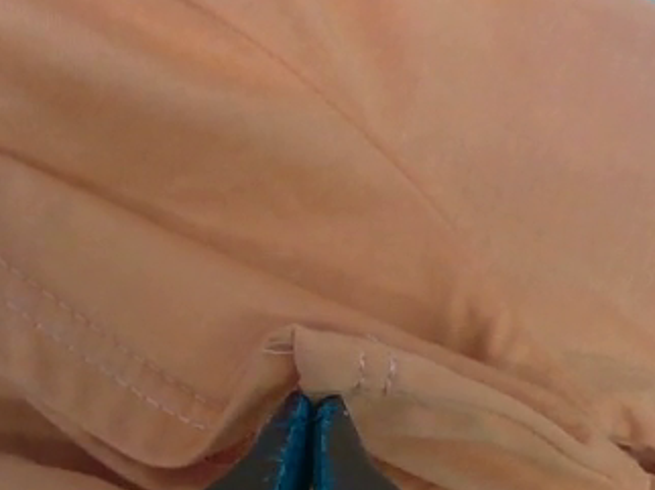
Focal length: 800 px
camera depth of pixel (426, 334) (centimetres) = 16.9
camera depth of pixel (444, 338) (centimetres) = 16.9
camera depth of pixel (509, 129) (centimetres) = 17.3
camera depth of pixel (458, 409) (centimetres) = 16.0
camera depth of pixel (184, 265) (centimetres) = 16.5
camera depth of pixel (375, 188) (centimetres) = 16.5
